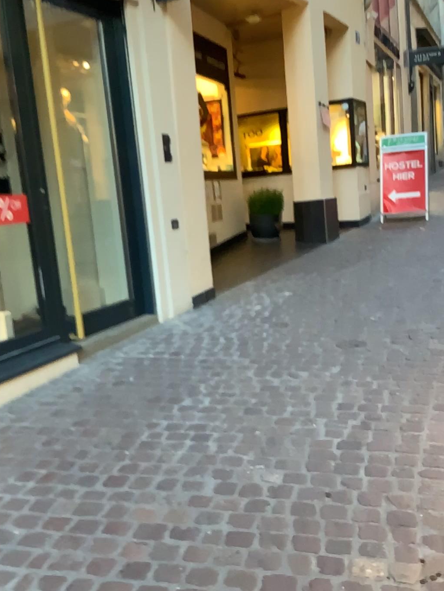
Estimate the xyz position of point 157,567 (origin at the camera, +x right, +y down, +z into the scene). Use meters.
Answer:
(-0.20, 0.83, 2.12)

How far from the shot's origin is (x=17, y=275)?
426 cm

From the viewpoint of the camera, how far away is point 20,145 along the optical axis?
4.14 metres

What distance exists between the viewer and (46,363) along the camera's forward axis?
3895 millimetres

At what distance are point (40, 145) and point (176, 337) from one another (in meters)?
1.48

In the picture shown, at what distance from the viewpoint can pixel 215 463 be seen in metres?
2.78

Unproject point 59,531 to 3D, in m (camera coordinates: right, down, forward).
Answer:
(-0.55, 0.81, 2.36)

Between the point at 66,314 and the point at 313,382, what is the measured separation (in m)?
1.60

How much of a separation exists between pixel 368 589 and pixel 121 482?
43.2 inches

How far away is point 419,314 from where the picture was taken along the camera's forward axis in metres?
4.76

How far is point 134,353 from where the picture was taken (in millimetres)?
4336

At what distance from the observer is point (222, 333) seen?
4561 millimetres

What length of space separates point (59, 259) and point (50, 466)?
1595 mm

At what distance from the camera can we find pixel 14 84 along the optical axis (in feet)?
13.5

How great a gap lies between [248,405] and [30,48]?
2458mm

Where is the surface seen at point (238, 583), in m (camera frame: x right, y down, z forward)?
(0.05, 0.84, 2.01)

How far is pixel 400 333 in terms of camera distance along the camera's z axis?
4.33 m
